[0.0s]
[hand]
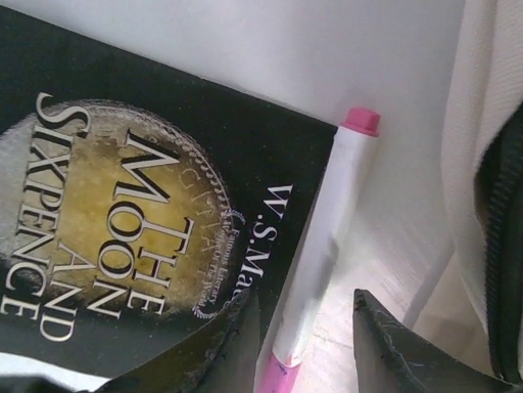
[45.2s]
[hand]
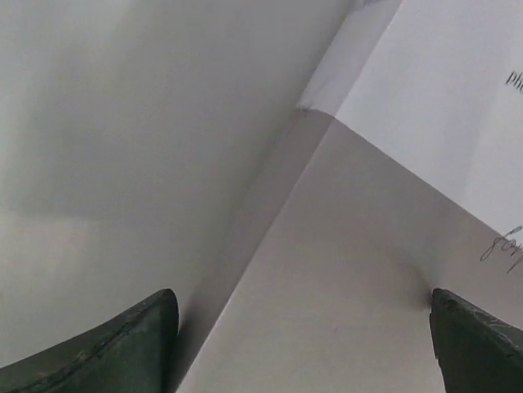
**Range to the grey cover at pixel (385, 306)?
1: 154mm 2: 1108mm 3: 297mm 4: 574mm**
1

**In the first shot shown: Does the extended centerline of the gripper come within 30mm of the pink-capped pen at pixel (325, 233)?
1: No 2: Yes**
2

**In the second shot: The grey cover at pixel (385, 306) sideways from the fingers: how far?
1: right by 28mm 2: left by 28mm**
1

